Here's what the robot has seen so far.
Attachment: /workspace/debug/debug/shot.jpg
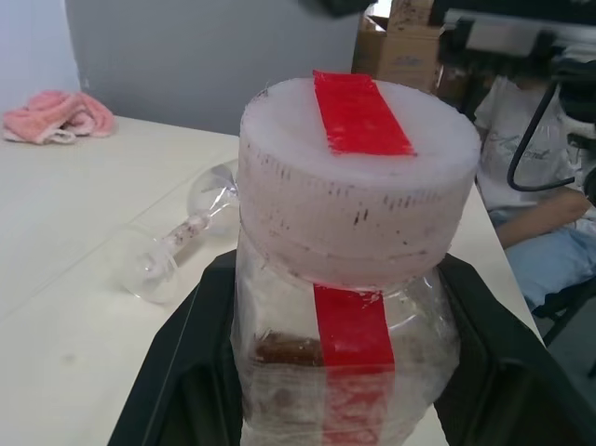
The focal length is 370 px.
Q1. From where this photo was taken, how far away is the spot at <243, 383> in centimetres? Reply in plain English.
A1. I'd estimate 6.3cm.

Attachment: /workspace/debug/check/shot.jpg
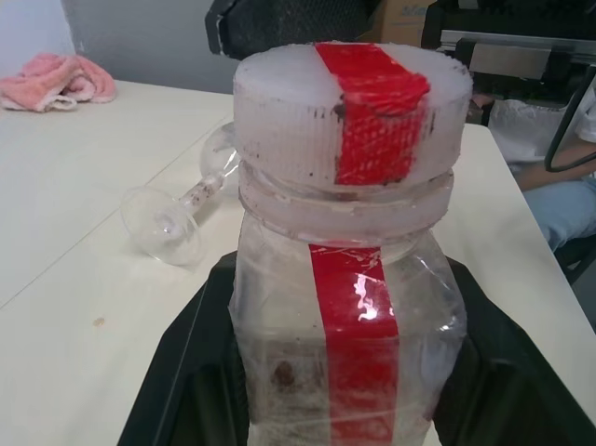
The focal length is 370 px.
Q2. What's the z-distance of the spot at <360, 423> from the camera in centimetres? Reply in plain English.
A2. Its depth is about 6.5cm.

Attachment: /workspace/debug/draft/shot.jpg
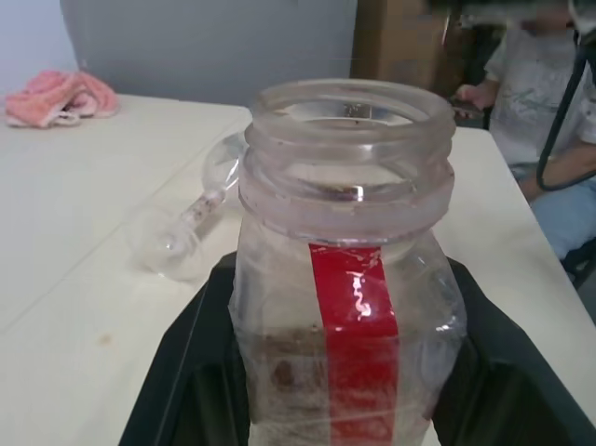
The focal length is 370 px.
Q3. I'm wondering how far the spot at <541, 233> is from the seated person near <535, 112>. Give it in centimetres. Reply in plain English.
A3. My estimate is 74.8cm.

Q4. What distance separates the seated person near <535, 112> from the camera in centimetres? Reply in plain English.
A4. Somewhere near 95.4cm.

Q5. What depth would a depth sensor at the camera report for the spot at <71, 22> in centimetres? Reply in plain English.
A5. The depth is 82.8cm.

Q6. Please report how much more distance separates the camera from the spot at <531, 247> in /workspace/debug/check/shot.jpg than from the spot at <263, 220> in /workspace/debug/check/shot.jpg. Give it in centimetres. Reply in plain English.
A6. 28.6cm behind.

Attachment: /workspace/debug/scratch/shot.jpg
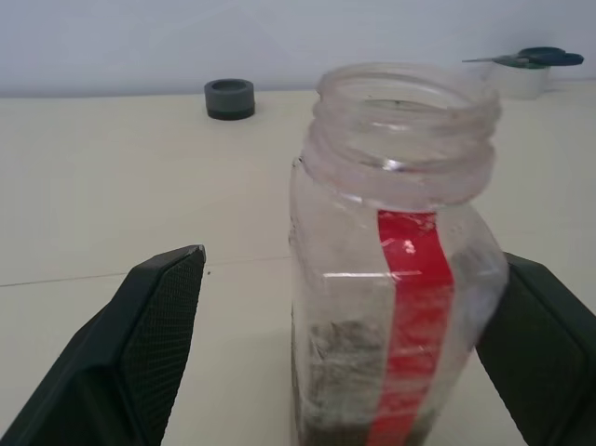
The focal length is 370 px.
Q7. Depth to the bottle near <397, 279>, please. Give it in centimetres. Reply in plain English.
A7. Close to 7.4cm.

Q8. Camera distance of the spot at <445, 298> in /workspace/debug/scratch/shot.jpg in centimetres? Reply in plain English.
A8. Estimated at 7.5cm.

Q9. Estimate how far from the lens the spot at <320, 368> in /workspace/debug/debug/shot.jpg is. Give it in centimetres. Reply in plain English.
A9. Maybe 5.9cm.

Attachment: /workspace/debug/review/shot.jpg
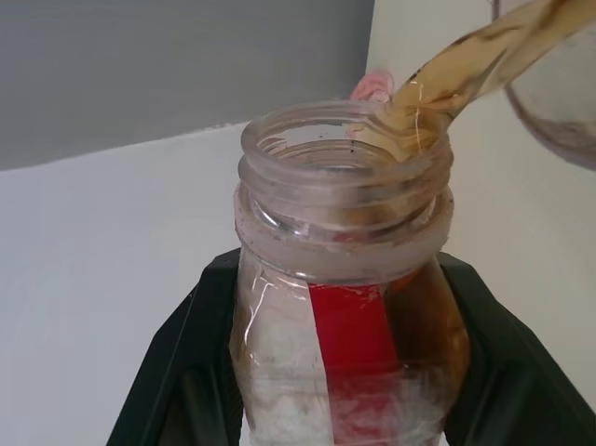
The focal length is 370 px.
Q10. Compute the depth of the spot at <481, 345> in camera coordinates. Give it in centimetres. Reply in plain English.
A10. It's roughly 6.2cm from the lens.

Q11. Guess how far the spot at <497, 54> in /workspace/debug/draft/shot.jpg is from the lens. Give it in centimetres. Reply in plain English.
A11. Looks like 95.5cm.

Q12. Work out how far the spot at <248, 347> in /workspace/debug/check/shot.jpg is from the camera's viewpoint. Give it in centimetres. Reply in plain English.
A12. 6.0cm or so.

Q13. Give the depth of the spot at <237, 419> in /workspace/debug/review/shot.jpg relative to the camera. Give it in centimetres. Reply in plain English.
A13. Roughly 6.9cm from the viewpoint.

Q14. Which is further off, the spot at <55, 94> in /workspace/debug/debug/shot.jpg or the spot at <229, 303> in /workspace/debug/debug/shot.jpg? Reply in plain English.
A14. The spot at <55, 94> in /workspace/debug/debug/shot.jpg, it's more distant.

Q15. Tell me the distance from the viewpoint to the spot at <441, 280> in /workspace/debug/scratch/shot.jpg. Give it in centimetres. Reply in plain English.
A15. Somewhere near 7.5cm.

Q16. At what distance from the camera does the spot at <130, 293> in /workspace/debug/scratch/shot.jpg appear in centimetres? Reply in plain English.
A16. Approximately 6.9cm.

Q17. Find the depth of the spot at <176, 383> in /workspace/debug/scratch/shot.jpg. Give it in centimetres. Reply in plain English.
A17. Estimated at 7.7cm.

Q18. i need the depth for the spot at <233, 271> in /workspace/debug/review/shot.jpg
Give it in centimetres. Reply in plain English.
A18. That's 7.7cm.

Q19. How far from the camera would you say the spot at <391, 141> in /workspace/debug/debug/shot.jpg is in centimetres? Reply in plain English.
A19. Estimated at 5.9cm.

